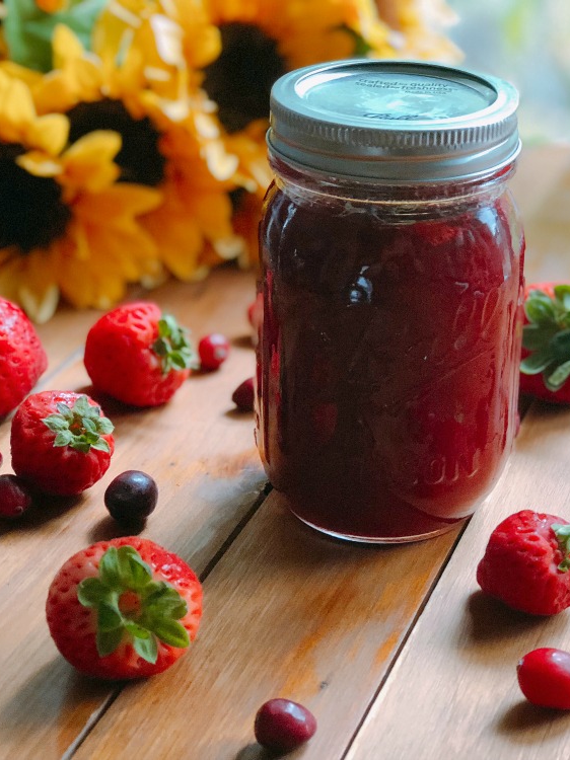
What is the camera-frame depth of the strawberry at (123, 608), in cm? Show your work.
Opposite edges: (45, 608), (202, 608)
Physical size parallel to the image plane ≈ 4.0 cm
Size in pixels = 202 - 45 = 157 px
Focal length ≈ 1230 px
Distance from the camera = focal length * physical size / size in pixels = 1230 * 4.0 / 157 = 31.3 cm
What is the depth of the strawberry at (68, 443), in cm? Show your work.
Opposite edges: (63, 391), (63, 497)
Physical size parallel to the image plane ≈ 3.3 cm
Size in pixels = 497 - 391 = 106 px
Distance from the camera = focal length * physical size / size in pixels = 1230 * 3.3 / 106 = 38.3 cm
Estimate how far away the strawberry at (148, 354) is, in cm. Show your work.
Opposite edges: (84, 354), (197, 355)
Physical size parallel to the image plane ≈ 4.0 cm
Size in pixels = sqrt((197 - 84)^2 + (355 - 354)^2) = 113 px
Distance from the camera = focal length * physical size / size in pixels = 1230 * 4.0 / 113 = 43.5 cm
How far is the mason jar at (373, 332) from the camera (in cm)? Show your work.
Opposite edges: (395, 60), (385, 544)
Physical size parallel to the image plane ≈ 13.4 cm
Size in pixels = sqrt((395 - 385)^2 + (544 - 60)^2) = 484 px
Distance from the camera = focal length * physical size / size in pixels = 1230 * 13.4 / 484 = 34.1 cm
